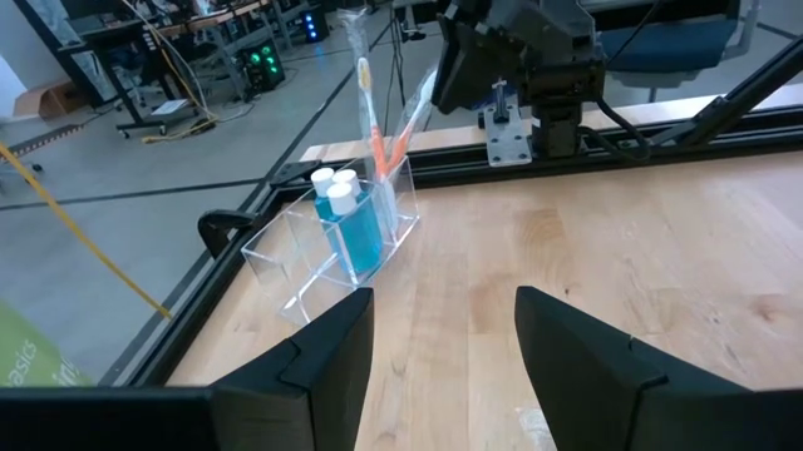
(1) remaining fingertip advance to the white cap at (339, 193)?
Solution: Approximately 245 mm
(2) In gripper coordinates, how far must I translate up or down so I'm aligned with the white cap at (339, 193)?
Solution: Down by 35 mm
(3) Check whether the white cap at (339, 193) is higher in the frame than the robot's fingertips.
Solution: Yes
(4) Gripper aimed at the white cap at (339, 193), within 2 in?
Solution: No
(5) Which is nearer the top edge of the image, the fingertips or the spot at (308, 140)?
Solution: The spot at (308, 140)
